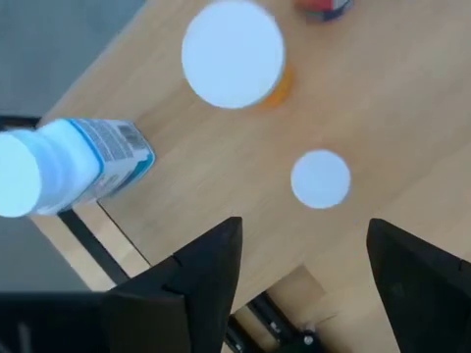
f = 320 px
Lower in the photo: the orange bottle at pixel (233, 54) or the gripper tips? the gripper tips
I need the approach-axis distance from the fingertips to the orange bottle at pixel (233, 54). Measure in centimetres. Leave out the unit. 4
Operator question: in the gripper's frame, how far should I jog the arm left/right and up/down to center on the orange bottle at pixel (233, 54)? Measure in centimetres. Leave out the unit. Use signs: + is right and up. -3, 6
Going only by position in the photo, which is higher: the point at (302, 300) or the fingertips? the fingertips
